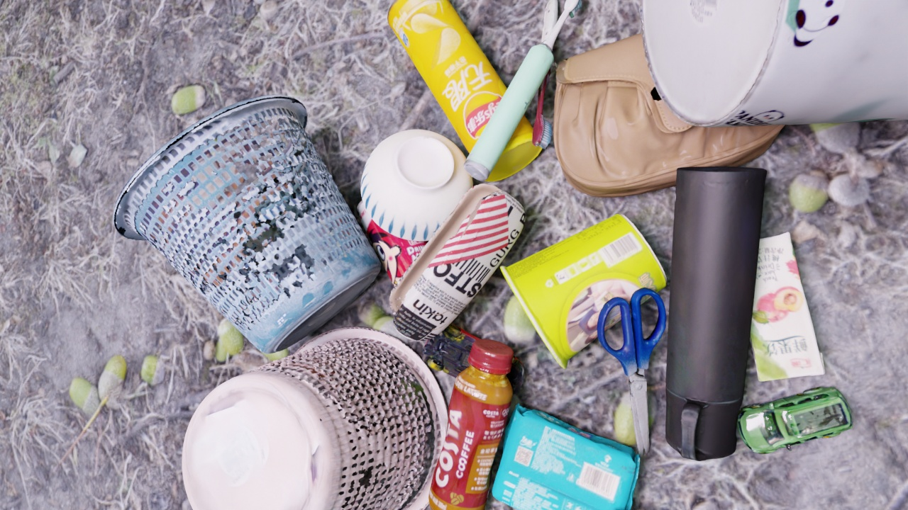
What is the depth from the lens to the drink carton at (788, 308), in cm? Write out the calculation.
Opposite edges: (763, 238), (792, 378)
Physical span across the line of sight: about 12.5 cm
Apparent span = sqrt((792 - 763)^2 + (378 - 238)^2) = 143 px
Focal length: about 650 px
Distance from the camera = focal length * physical span / apparent span = 650 * 12.5 / 143 = 56.8 cm
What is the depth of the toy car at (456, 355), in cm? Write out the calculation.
Opposite edges: (426, 342), (524, 379)
Physical span across the line of sight: about 10.7 cm
Apparent span = sqrt((524 - 426)^2 + (379 - 342)^2) = 105 px
Distance from the camera = focal length * physical span / apparent span = 650 * 10.7 / 105 = 66.2 cm
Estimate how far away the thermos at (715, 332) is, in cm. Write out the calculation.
Opposite edges: (720, 167), (703, 460)
Physical span across the line of sight: about 24.4 cm
Apparent span = sqrt((720 - 703)^2 + (460 - 167)^2) = 293 px
Distance from the camera = focal length * physical span / apparent span = 650 * 24.4 / 293 = 54.1 cm
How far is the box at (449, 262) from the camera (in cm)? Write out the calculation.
Opposite edges: (510, 195), (401, 333)
Physical span across the line of sight: about 16.7 cm
Apparent span = sqrt((510 - 401)^2 + (333 - 195)^2) = 176 px
Distance from the camera = focal length * physical span / apparent span = 650 * 16.7 / 176 = 61.7 cm
